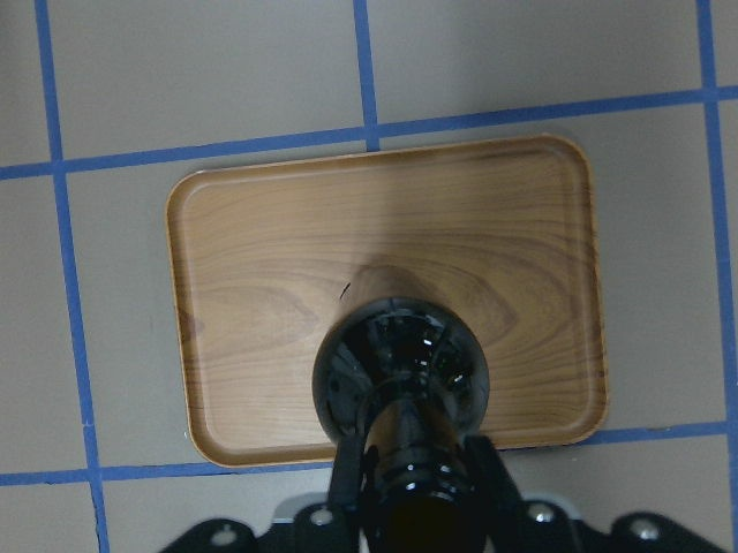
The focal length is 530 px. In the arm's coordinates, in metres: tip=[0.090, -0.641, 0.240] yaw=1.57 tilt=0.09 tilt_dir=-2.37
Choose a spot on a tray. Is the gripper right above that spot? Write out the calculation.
Tray: pixel (488, 219)
Where the gripper would land: (413, 469)
Error right in the picture ≈ 0.057 m
Error up in the picture ≈ 0.091 m
Picture right, in the arm's axes = (cos(yaw), sin(yaw)) = (cos(1.57), sin(1.57)) = (0.001, 1.000)
Picture up, in the arm's axes = (-sin(yaw), cos(yaw)) = (-1.000, 0.001)
Move = error right · picture right + error up · picture up = 0.057 · (0.001, 1.000) + 0.091 · (-1.000, 0.001) = (-0.091, 0.057) m
New position = tip + move = (0.090, -0.641) + (-0.091, 0.057) = (-0.001, -0.584) m
Length of the move = √((-0.091)² + 0.057²) = 0.107 m
Lined up (within 0.02 m)? 0.107 ≥ 0.02, so no
